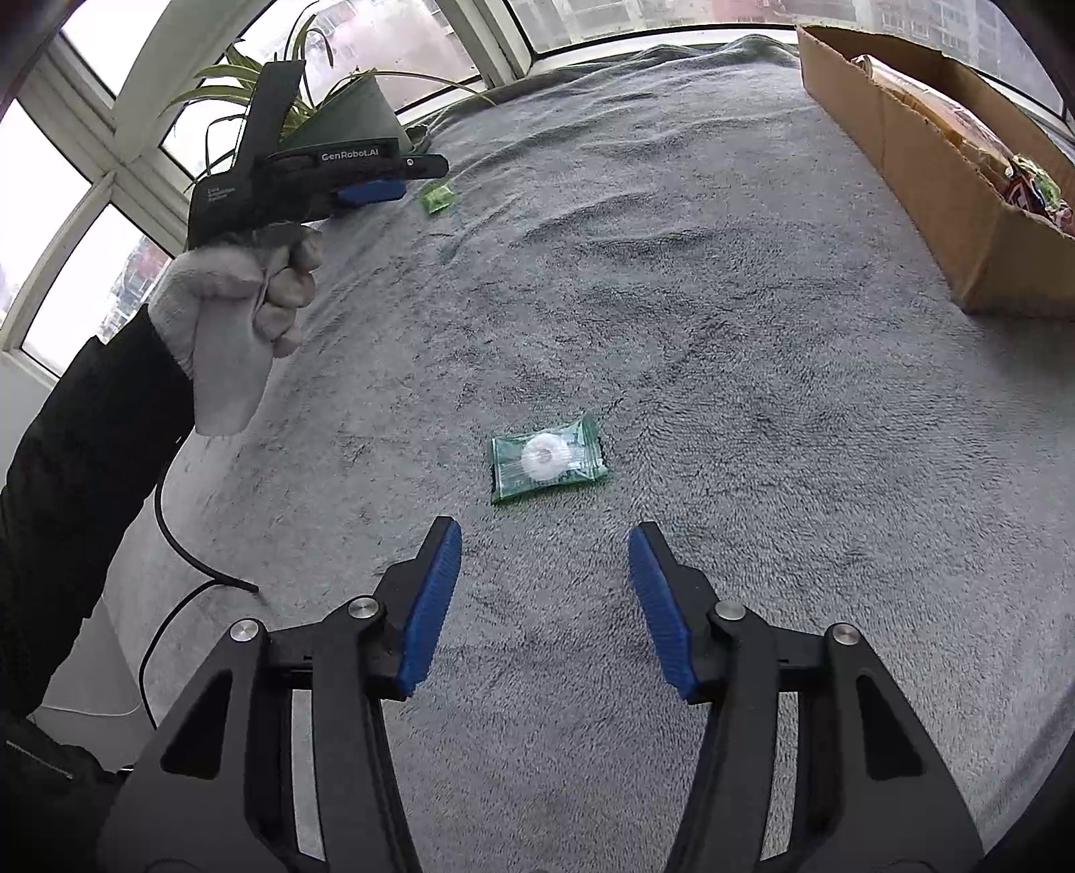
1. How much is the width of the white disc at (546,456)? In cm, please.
roughly 1.8 centimetres
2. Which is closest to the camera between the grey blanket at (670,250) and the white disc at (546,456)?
the white disc
